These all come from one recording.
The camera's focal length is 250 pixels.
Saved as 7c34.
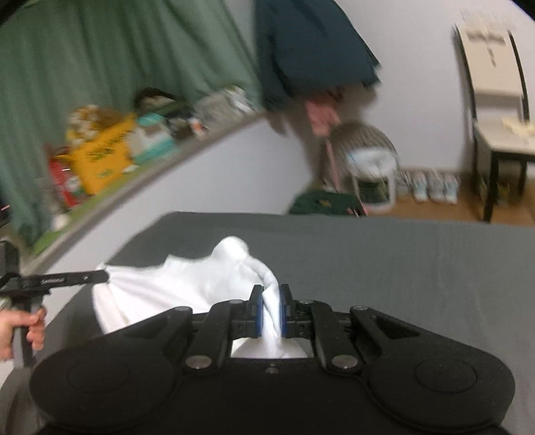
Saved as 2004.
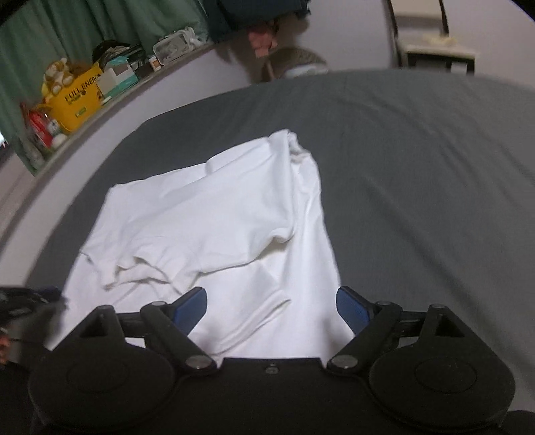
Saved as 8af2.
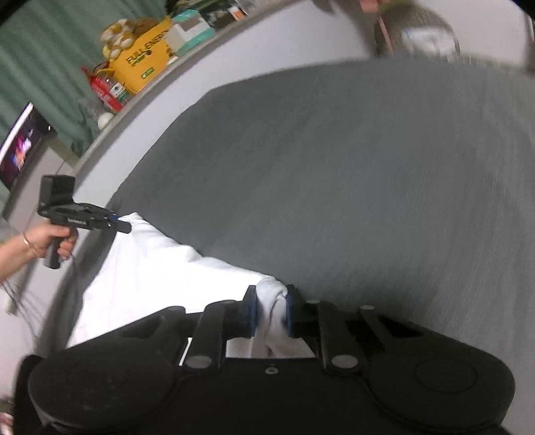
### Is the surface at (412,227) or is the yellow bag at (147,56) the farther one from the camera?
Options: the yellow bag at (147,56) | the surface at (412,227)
the yellow bag at (147,56)

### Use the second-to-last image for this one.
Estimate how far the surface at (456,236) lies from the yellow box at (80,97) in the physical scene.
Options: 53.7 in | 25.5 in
53.7 in

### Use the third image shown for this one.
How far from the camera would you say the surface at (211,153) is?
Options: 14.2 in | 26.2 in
14.2 in

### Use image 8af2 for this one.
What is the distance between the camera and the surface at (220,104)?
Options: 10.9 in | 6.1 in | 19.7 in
19.7 in

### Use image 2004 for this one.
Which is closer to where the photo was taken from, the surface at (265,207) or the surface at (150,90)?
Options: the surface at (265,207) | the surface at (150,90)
the surface at (265,207)

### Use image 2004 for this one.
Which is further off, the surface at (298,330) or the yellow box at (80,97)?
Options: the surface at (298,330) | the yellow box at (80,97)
the yellow box at (80,97)

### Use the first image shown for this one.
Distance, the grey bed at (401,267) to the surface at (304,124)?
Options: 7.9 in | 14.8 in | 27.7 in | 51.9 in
51.9 in

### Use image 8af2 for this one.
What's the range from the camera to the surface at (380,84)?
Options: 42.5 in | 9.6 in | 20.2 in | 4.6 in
9.6 in

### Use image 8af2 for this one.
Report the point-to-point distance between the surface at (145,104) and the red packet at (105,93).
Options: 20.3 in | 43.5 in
20.3 in

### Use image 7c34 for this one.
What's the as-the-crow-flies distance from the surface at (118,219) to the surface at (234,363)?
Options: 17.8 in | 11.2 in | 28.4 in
28.4 in

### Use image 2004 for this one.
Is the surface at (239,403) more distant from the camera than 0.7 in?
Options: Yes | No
Yes

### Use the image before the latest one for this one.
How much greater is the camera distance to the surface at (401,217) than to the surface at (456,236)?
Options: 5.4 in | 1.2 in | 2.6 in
1.2 in

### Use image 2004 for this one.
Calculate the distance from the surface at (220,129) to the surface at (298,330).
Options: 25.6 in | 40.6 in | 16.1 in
16.1 in

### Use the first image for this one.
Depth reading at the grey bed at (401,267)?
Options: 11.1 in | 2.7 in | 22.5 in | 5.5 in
11.1 in

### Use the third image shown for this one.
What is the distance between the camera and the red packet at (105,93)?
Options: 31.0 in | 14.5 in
31.0 in

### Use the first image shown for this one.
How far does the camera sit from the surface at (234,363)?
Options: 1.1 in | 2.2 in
2.2 in

